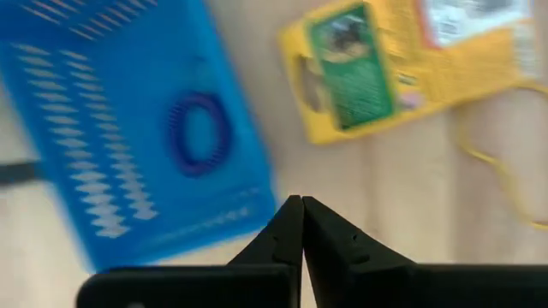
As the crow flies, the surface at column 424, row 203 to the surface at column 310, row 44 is 0.11 m.
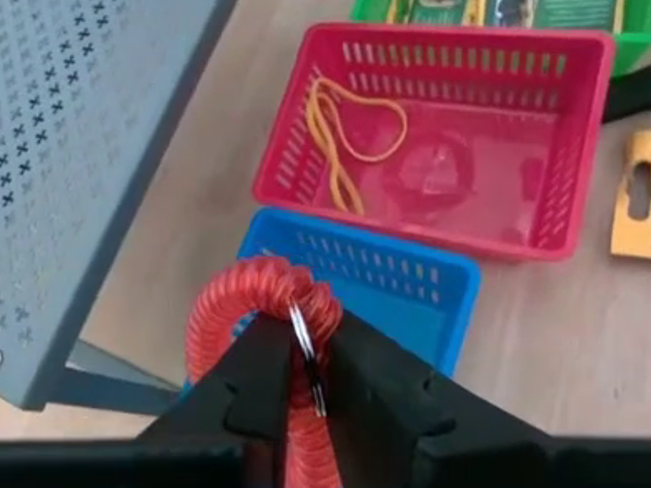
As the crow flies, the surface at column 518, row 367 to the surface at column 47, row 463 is 0.27 m.
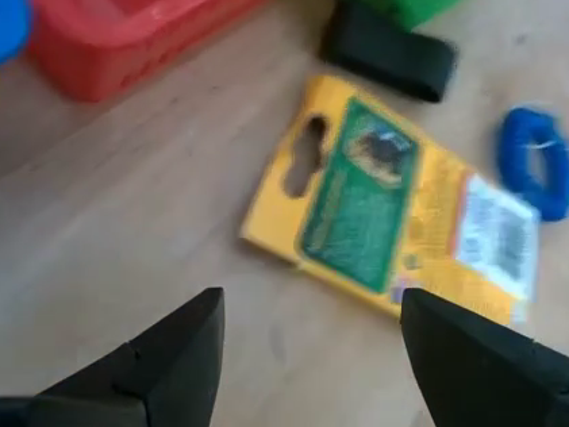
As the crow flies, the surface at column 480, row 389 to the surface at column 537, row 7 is 0.25 m.
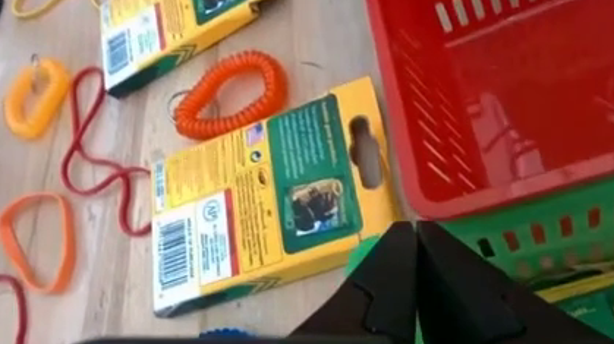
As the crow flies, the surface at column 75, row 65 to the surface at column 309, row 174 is 0.21 m.
